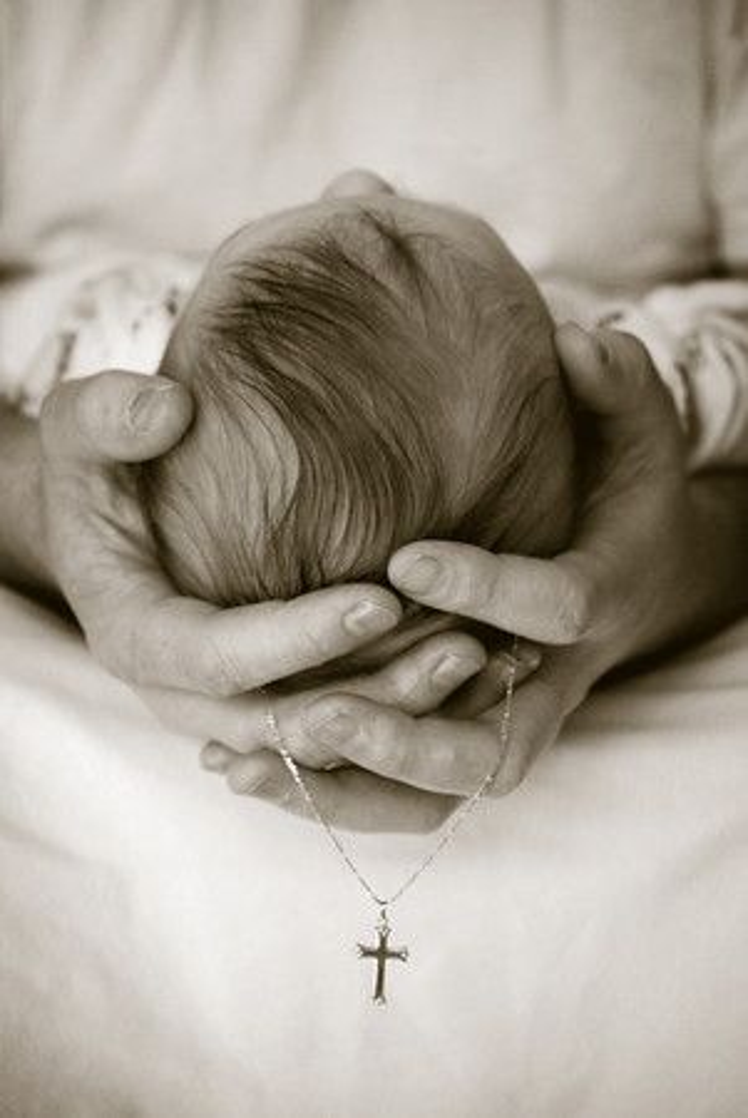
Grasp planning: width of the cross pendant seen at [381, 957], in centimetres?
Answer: 1.2 cm
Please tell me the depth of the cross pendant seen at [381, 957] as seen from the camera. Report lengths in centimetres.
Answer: 45.6 cm
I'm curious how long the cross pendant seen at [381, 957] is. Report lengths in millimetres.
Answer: 23 mm
